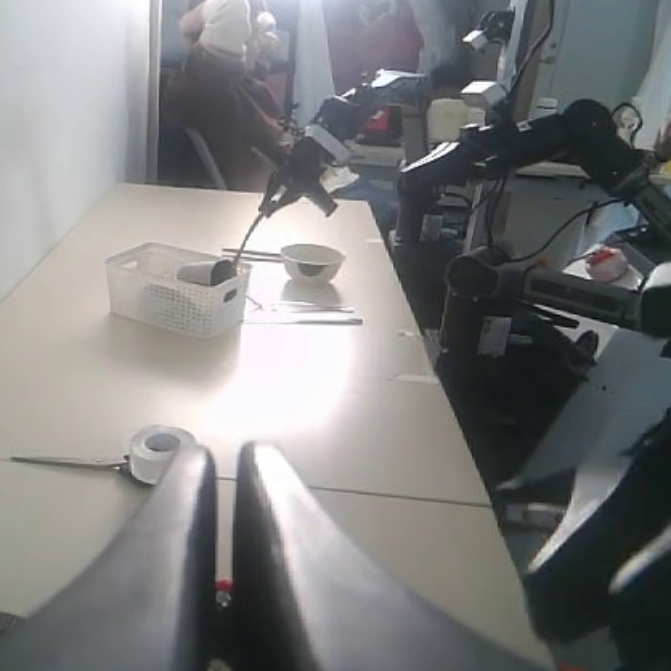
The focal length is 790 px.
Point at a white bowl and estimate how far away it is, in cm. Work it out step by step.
Location: (313, 264)
Opposite edges: (284, 264), (342, 264)
Size in the image = 342 - 284 = 58 px
Real size: about 9.4 cm
Depth = focal length * real size / size in the image = 790 * 9.4 / 58 = 128.0 cm
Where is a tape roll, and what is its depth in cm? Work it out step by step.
Location: (156, 445)
Opposite edges: (132, 474), (176, 427)
Size in the image = sqrt((176 - 132)^2 + (474 - 427)^2) = 64 px
Real size: about 6.1 cm
Depth = focal length * real size / size in the image = 790 * 6.1 / 64 = 75.3 cm
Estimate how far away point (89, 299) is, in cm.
116.5
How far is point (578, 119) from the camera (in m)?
0.939
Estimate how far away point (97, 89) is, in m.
1.566
